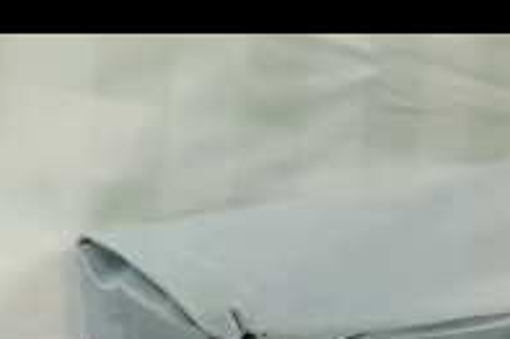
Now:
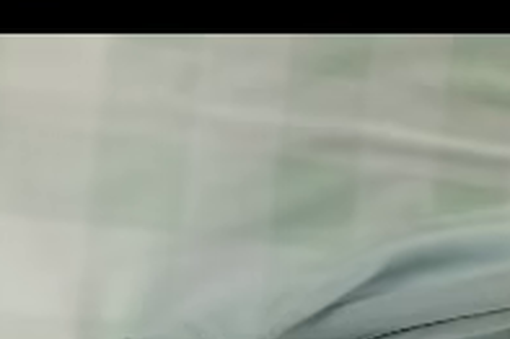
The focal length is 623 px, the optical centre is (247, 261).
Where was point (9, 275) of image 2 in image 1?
out of view
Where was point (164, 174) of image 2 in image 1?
out of view
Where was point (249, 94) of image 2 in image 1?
out of view
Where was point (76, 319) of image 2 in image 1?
out of view
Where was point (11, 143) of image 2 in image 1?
out of view
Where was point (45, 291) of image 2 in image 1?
out of view
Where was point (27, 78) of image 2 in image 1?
out of view
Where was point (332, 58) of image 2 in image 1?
out of view
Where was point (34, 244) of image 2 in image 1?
out of view
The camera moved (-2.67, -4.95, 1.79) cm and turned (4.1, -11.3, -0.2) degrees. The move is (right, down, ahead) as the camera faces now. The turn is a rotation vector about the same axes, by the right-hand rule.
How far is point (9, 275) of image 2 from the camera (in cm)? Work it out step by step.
Same point in image 1: out of view, so can't triangulate
Depth by eye ≈ 25.4 cm
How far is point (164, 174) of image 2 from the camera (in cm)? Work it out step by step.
Same point in image 1: out of view, so can't triangulate
Depth by eye ≈ 26.7 cm
